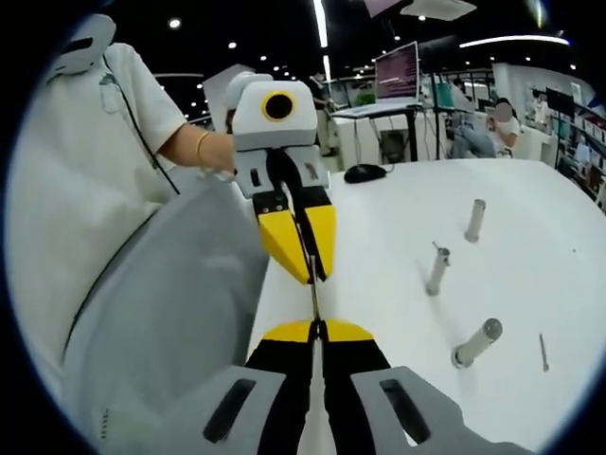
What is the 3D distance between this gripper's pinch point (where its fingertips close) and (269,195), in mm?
93

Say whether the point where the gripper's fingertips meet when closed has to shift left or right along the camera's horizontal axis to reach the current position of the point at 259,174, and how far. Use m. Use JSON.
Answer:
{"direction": "left", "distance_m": 0.044}

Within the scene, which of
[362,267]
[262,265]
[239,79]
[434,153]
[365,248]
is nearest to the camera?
[239,79]

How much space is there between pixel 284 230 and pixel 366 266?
17.2 centimetres

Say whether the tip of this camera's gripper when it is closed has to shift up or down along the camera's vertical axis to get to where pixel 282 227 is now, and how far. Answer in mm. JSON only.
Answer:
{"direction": "up", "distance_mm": 64}

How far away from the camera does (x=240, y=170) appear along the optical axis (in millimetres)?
149

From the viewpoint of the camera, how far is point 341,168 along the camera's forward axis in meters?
2.721

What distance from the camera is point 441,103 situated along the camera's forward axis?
48.35 inches

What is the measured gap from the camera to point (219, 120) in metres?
3.833

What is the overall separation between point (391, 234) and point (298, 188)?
7.94 inches

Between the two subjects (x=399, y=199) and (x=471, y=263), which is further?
(x=399, y=199)

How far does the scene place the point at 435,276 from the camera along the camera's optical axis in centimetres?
17.9

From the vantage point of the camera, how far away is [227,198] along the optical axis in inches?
12.41

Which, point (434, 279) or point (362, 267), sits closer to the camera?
point (434, 279)

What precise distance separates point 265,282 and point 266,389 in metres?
0.233

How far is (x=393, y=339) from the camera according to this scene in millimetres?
167

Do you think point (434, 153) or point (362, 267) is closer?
point (362, 267)

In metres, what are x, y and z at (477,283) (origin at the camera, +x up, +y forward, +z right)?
(-0.064, 0.180, 0.204)

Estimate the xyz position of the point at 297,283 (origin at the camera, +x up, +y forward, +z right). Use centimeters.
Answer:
(-6.8, 25.8, -1.9)

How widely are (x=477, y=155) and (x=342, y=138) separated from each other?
1.554 m

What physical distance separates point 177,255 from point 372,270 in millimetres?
244

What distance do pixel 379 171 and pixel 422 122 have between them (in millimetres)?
1704

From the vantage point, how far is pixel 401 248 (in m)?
0.266

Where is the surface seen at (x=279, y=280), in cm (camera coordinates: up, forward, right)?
(-6.7, 26.9, -4.5)

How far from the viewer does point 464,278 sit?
19.4 centimetres

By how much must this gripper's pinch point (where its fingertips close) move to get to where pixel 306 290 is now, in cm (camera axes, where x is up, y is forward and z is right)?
(-1.2, 12.1, -1.2)

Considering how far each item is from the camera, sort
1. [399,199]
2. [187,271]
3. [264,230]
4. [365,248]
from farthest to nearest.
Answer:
[399,199] > [365,248] > [187,271] > [264,230]
